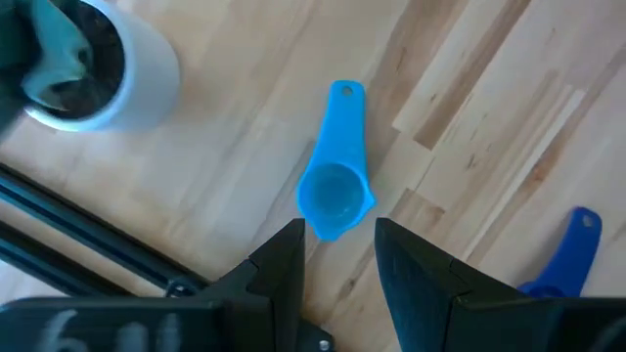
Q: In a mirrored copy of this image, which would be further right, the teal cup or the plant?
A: the plant
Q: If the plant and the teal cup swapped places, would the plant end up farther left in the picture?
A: no
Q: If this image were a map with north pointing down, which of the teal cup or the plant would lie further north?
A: the teal cup
